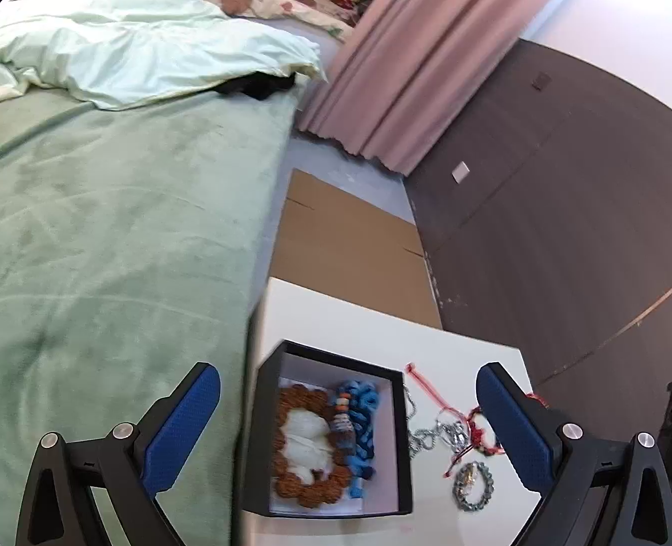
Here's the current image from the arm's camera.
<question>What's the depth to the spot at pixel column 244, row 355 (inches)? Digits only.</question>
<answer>10.5</answer>
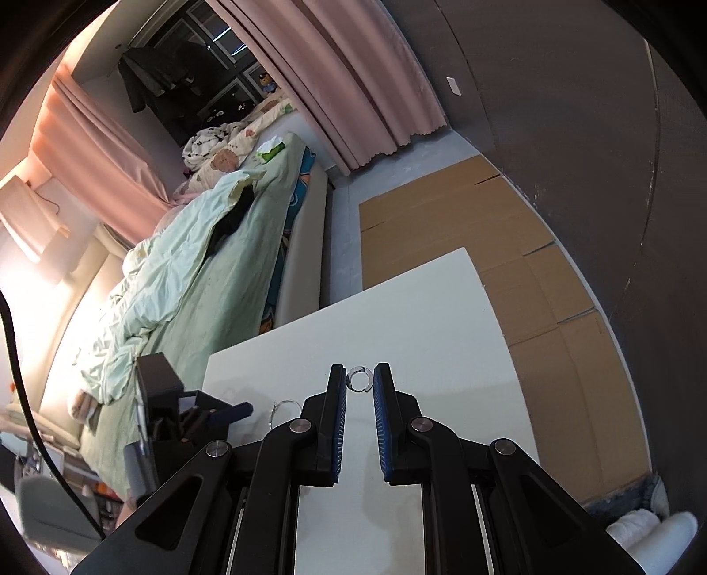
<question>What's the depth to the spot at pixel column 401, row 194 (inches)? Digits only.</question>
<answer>46.2</answer>
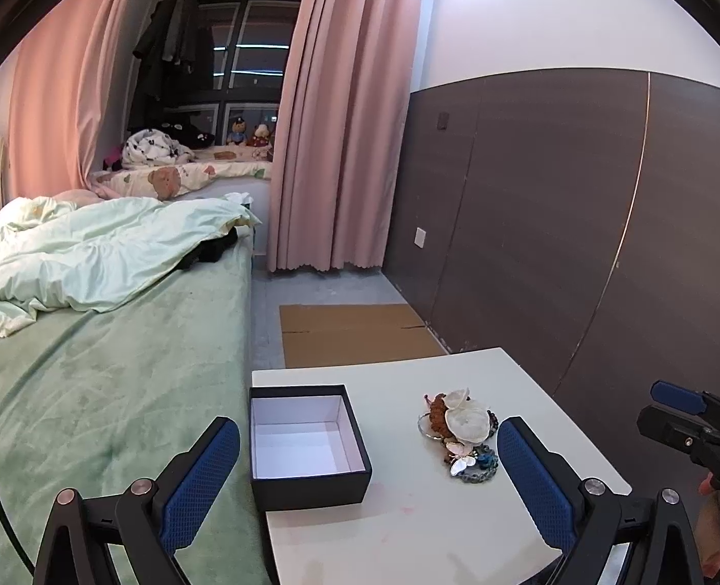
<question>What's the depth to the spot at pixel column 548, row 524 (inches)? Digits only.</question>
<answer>2.2</answer>
